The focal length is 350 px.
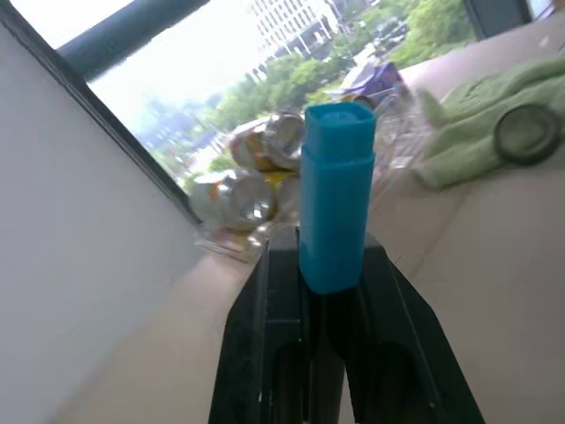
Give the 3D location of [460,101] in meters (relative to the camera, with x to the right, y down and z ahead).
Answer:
(0.206, -0.131, 0.401)

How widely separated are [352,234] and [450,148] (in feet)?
1.084

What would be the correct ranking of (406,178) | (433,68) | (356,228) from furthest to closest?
(433,68), (406,178), (356,228)

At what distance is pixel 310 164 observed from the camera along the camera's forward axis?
0.060m

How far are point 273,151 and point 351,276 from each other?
27.0 centimetres

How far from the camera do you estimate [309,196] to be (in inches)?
2.42

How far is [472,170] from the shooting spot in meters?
0.322

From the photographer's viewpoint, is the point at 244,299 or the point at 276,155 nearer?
the point at 244,299

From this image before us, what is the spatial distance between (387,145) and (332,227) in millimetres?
341

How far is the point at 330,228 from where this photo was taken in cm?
6.1

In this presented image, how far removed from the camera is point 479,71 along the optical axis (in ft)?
1.537

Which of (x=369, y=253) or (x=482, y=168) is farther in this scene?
(x=482, y=168)

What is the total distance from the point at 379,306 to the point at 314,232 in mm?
17

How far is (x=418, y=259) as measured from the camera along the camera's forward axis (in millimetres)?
287

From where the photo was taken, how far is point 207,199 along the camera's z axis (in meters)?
0.389

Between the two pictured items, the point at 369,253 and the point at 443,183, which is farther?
the point at 443,183

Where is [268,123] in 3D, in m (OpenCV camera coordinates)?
(-0.015, -0.093, 0.359)

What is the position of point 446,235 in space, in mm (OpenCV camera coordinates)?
(136, 18, 289)

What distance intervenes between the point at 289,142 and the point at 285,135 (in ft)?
0.036

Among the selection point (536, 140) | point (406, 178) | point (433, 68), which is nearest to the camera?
point (536, 140)

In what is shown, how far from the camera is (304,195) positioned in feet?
0.208

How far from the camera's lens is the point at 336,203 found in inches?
2.36

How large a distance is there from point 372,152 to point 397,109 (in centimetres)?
35.5
